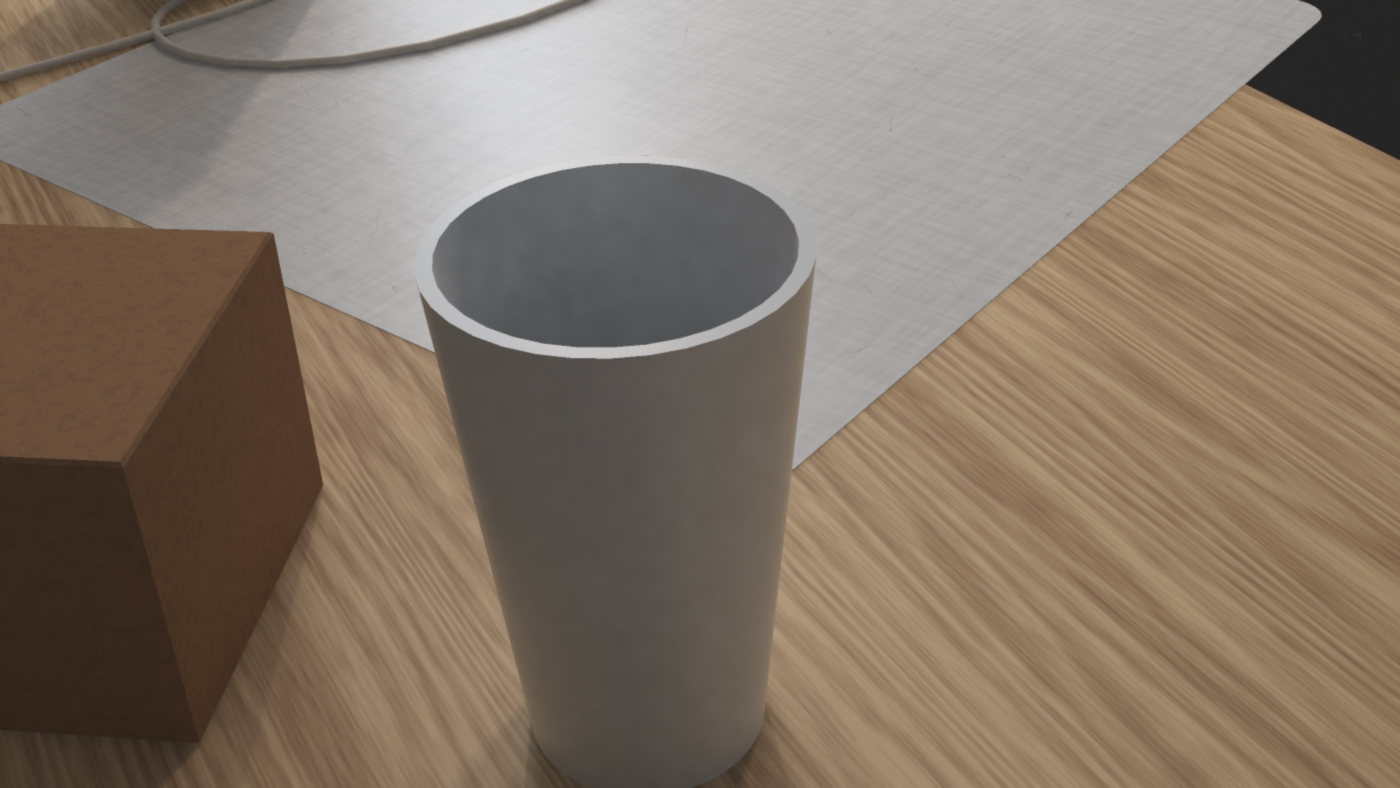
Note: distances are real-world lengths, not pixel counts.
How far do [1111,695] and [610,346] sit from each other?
0.125m

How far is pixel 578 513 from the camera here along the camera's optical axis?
0.291 metres

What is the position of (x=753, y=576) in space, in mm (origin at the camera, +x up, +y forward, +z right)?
(-33, 314, 10)

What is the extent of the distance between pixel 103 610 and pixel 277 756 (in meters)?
0.046

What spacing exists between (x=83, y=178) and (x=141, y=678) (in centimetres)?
26.6

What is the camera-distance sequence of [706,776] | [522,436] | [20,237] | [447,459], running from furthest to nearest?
[447,459] → [20,237] → [706,776] → [522,436]

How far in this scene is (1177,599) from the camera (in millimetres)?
380

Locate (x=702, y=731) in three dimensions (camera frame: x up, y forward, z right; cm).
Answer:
(-6.4, 33.1, 0.0)

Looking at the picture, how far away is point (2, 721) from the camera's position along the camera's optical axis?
0.357 meters

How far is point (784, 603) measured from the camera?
38.3cm

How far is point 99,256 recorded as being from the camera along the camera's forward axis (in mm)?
376

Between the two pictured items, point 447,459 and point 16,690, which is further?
point 447,459

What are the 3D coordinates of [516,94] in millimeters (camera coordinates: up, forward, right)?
(104, 604, -63)

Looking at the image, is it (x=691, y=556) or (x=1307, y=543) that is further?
(x=1307, y=543)

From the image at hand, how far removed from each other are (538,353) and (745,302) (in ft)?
0.212

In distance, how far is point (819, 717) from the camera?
1.163 feet

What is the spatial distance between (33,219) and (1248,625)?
0.379 metres

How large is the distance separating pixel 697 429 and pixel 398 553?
0.142 meters

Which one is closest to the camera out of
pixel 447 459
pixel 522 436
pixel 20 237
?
pixel 522 436

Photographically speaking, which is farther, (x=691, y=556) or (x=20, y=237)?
(x=20, y=237)

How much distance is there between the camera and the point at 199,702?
35.2 cm

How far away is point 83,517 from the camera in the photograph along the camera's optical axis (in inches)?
12.66

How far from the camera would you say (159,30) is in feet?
2.145
